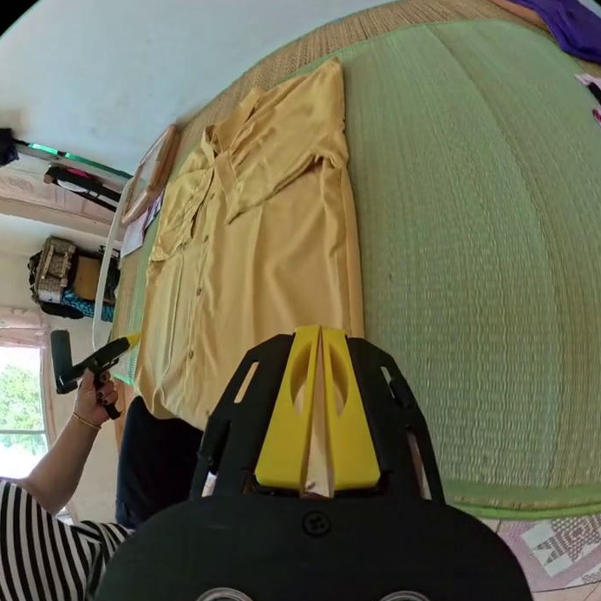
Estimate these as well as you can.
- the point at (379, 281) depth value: 217 millimeters.
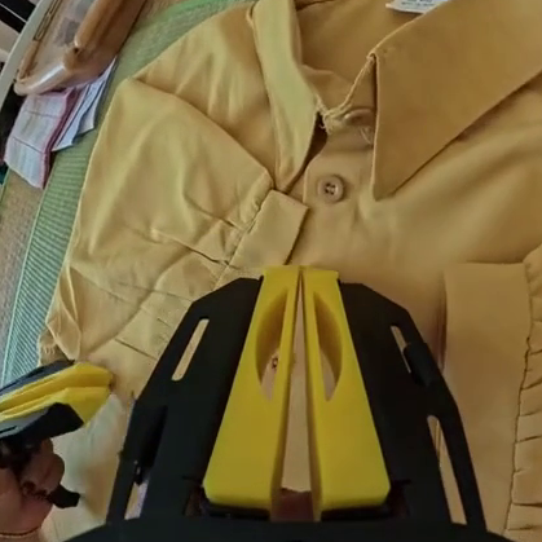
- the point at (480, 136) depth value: 132 millimeters.
